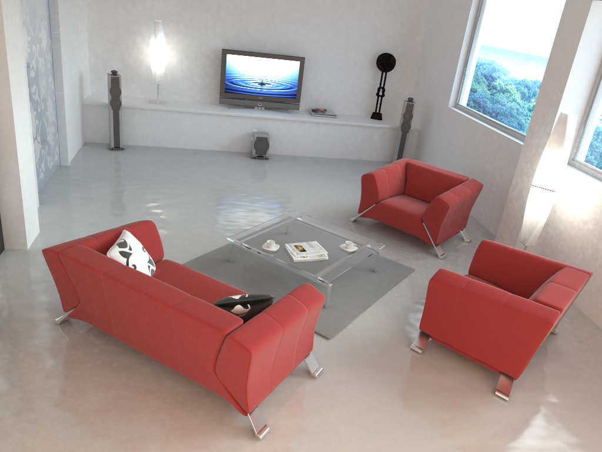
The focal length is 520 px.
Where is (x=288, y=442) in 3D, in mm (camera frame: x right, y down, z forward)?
(-74, 1326, 3200)

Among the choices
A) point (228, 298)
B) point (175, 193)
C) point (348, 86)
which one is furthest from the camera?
point (348, 86)

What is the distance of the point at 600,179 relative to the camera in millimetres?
5079

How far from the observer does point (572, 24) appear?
5105mm

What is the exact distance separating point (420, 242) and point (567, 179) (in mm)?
1696

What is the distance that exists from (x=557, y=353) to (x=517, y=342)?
961 mm

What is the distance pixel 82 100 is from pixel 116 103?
1.97 ft

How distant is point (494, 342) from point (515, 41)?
440 centimetres

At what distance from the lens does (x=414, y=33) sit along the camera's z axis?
896cm

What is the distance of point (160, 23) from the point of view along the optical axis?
26.0 ft

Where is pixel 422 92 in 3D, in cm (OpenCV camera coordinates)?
(210, -230, 896)

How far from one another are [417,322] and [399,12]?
20.1ft

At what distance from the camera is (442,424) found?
3.49m

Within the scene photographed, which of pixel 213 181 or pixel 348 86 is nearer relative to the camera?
pixel 213 181

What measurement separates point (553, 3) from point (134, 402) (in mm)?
5936

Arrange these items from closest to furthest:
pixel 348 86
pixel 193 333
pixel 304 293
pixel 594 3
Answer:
1. pixel 193 333
2. pixel 304 293
3. pixel 594 3
4. pixel 348 86

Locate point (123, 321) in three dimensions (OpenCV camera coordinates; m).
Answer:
(-1.18, 0.63, 3.47)

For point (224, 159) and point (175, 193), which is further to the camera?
point (224, 159)

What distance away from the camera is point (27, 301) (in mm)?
4206

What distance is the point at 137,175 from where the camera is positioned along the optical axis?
23.4ft

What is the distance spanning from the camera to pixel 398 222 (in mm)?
6025

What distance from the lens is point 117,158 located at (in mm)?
7694

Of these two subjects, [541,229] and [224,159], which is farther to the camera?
[224,159]
